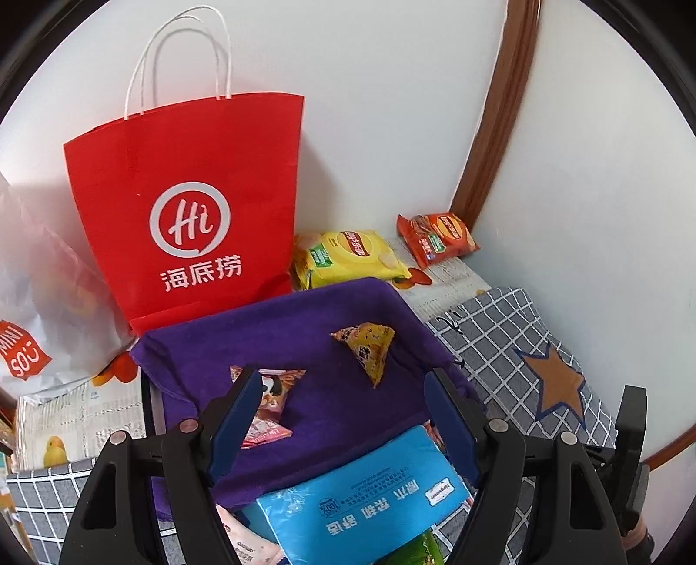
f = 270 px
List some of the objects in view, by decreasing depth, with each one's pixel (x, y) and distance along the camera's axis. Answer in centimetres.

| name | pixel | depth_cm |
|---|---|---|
| red chip bag | [431, 239] | 49.5 |
| yellow chip bag | [320, 260] | 38.1 |
| yellow chip bag | [370, 343] | 28.7 |
| purple cloth-lined box | [334, 414] | 26.2 |
| red paper bag | [186, 209] | 21.2 |
| red chip bag | [265, 427] | 20.6 |
| blue tissue package | [363, 510] | 15.2 |

